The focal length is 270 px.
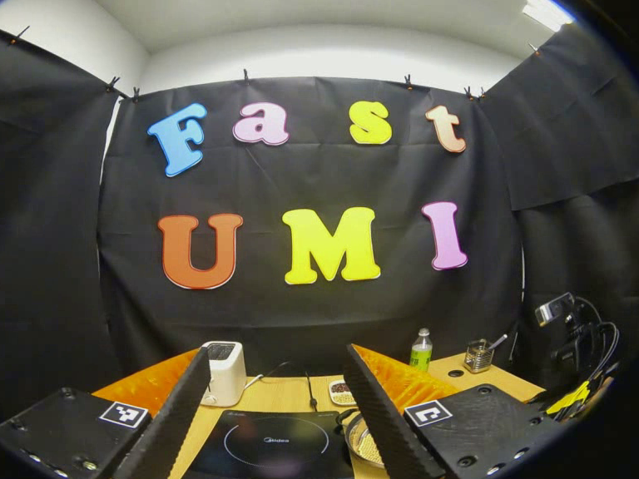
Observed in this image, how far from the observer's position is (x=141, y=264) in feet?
2.638

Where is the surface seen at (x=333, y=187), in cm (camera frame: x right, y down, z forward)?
(5.4, -21.8, 97.0)

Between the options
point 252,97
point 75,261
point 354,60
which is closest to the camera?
point 75,261

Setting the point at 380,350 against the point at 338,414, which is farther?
the point at 380,350

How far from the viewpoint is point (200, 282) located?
84.1 cm

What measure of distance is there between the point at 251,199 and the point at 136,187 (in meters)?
0.471

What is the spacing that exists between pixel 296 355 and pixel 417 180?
0.872 m

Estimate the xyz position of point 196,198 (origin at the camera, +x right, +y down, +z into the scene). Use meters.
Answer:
(-0.441, -0.171, 0.879)

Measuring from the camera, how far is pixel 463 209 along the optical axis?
95.9 cm

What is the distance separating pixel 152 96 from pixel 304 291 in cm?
118.4

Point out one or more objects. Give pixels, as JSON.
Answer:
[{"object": "black cooktop", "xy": [272, 456]}, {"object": "pot", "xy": [364, 441]}]

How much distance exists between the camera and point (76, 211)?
2.118 ft

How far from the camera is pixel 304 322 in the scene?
0.879 m

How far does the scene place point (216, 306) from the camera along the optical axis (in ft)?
2.743

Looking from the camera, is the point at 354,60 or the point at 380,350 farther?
the point at 354,60

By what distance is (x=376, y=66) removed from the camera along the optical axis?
115.8 centimetres

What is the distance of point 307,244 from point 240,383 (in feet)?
1.840

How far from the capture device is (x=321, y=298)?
0.899m
